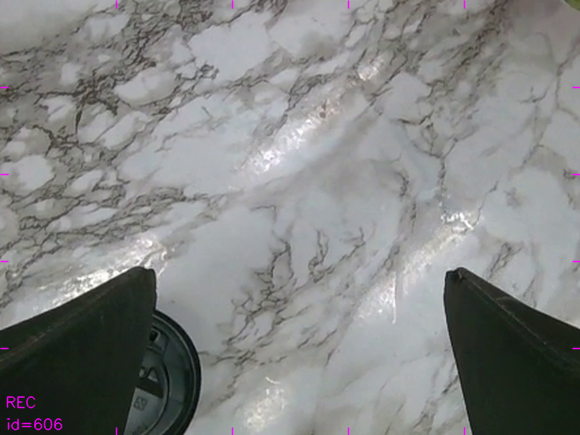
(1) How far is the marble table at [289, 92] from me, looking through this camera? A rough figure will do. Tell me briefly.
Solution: The range from the camera to the marble table at [289, 92] is 371 mm.
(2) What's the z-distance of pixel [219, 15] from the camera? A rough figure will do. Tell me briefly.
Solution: From where the picture was taken, pixel [219, 15] is about 367 mm away.
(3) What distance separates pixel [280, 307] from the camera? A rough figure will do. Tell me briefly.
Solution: From where the picture was taken, pixel [280, 307] is about 352 mm away.
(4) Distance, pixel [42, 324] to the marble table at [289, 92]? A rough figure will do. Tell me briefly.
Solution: The distance separating pixel [42, 324] and the marble table at [289, 92] is roughly 294 mm.
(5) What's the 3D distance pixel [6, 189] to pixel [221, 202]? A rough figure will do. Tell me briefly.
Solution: A string stretched from pixel [6, 189] to pixel [221, 202] would measure 131 mm.
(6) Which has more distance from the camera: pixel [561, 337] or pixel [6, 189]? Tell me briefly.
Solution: Of pixel [6, 189] and pixel [561, 337], the more distant from the viewpoint is pixel [6, 189].
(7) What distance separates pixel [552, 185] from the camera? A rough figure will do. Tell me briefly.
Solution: The camera is separated from pixel [552, 185] by 411 mm.
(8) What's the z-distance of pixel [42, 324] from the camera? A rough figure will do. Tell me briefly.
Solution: Pixel [42, 324] is at a depth of 104 mm.
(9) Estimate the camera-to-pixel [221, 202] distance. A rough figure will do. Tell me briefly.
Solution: Looking through the camera, pixel [221, 202] is about 352 mm away.
